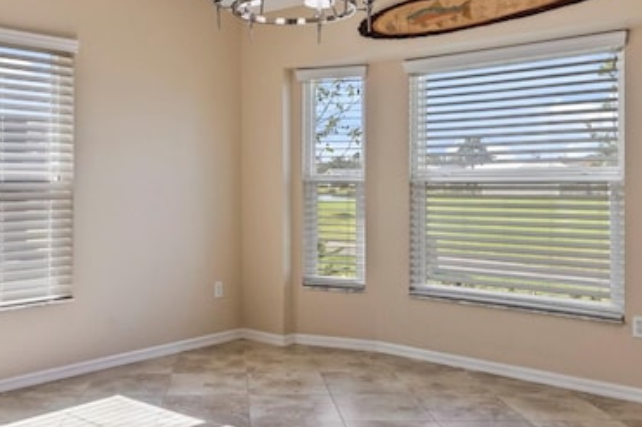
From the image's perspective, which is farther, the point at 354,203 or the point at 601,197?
the point at 354,203

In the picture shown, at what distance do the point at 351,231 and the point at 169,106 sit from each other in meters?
1.63

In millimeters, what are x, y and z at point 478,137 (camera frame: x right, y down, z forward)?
(1037, -506, 4668)

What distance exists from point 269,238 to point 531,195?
1937mm

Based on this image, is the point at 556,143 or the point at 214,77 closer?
the point at 556,143

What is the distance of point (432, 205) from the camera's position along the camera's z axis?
488 centimetres

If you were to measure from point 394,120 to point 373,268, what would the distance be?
1.08 metres

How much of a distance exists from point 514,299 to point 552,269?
315 mm

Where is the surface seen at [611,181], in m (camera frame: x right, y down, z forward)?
(1.70, -0.19, 4.21)

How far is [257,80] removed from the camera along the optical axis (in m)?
5.30

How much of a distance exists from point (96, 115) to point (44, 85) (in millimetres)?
402

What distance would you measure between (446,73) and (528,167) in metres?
0.84

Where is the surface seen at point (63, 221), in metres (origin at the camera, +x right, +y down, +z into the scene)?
(-1.64, 0.05, 4.23)

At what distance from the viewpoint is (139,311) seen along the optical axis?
472 cm

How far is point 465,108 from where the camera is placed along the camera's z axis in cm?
470

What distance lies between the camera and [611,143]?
4206 mm

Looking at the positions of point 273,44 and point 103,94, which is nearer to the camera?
point 103,94

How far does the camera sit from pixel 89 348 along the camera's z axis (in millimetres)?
4416

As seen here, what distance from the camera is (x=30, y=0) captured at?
3.99 m

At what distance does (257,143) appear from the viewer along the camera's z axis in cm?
532

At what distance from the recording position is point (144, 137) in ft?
15.4
